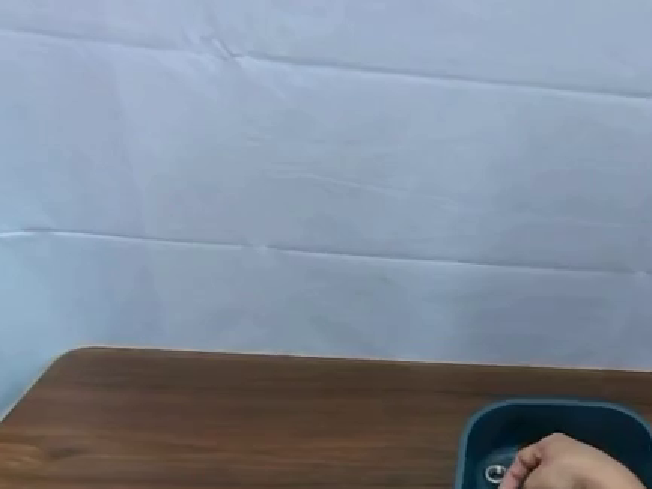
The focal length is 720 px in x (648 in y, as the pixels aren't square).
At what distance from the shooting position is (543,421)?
59.2 cm

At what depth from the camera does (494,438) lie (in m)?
0.597

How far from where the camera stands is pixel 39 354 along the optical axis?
0.849 metres

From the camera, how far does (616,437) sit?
57.3cm

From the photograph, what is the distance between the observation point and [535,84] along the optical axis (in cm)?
54.0

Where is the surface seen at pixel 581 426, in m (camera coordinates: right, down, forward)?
(0.214, 0.175, 0.582)

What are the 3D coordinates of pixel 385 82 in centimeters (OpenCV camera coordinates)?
(4.6, -13.8, 57.6)

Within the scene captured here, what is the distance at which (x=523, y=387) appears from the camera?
0.712 metres

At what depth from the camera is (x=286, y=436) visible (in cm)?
71.3

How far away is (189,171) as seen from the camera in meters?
0.687

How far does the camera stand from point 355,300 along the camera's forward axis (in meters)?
0.739
